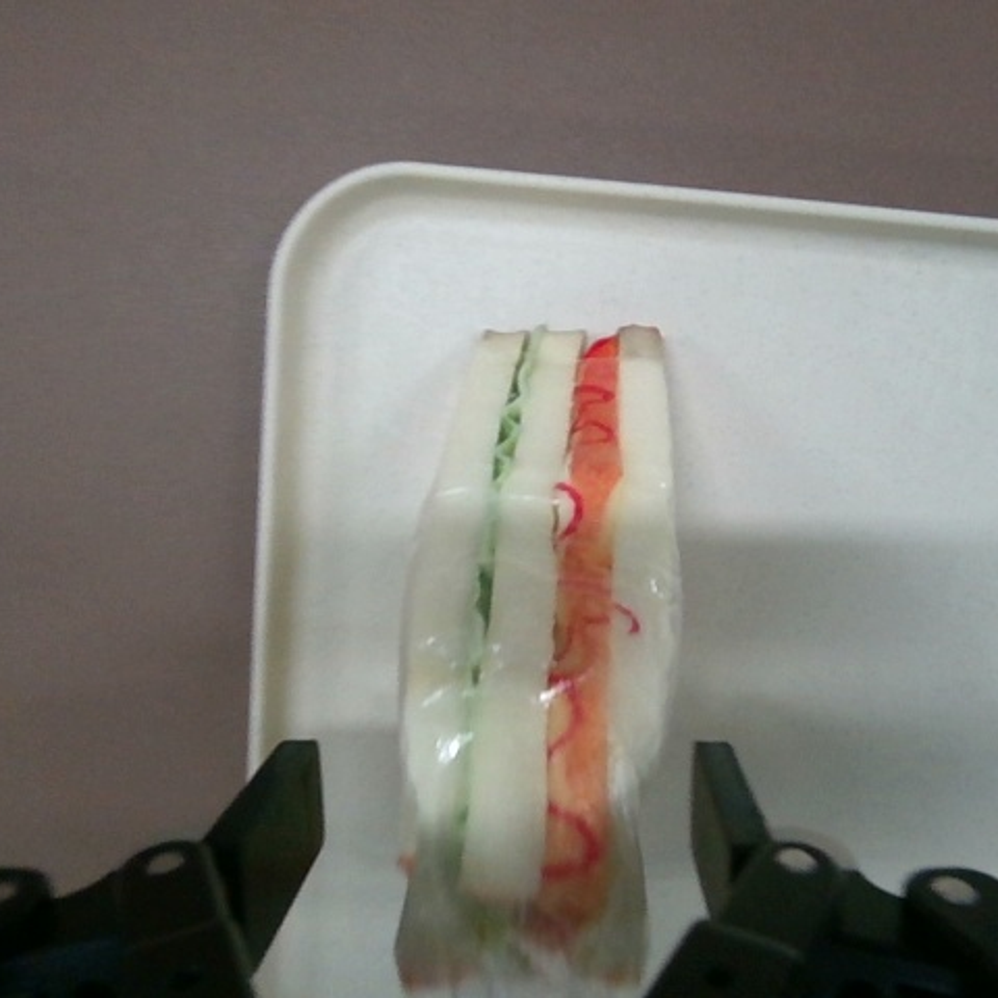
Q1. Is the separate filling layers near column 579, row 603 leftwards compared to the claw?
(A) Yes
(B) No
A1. B

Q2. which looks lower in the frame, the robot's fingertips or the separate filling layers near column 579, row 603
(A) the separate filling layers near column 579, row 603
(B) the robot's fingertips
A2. B

